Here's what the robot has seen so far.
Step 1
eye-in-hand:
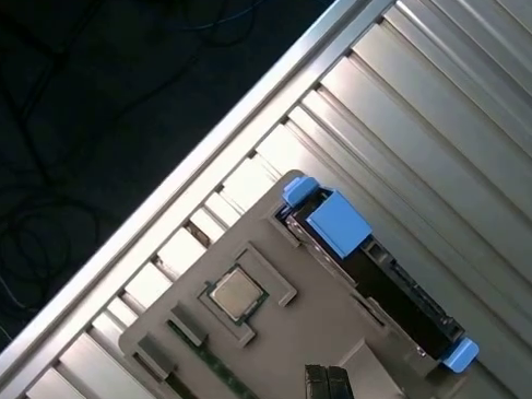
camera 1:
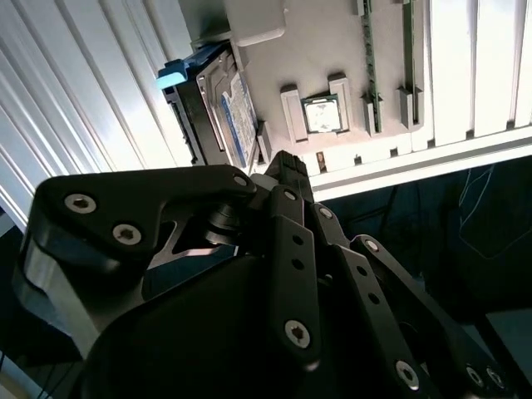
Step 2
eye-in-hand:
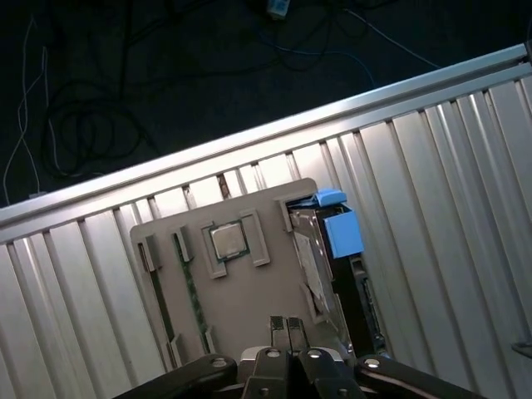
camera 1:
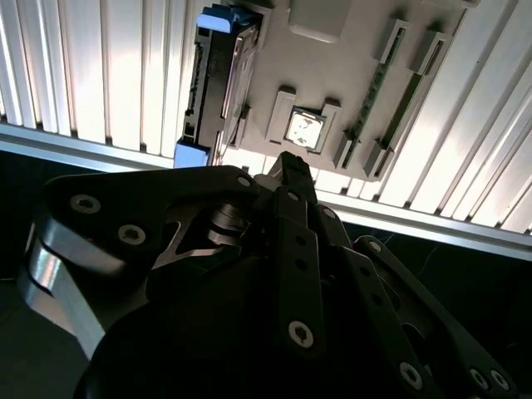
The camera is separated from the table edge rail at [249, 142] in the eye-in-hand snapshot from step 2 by 365 millimeters.
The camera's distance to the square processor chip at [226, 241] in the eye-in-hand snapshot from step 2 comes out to 345 millimeters.
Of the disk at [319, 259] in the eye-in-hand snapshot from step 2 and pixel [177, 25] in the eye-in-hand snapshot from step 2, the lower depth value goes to the disk at [319, 259] in the eye-in-hand snapshot from step 2.
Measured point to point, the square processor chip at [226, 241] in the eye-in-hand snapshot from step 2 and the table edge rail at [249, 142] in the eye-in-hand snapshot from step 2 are 112 millimeters apart.
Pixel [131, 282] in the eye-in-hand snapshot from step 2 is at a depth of 358 millimeters.
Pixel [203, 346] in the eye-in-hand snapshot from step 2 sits 333 millimeters from the camera.
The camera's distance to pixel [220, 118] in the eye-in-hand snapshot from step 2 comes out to 1197 millimeters.
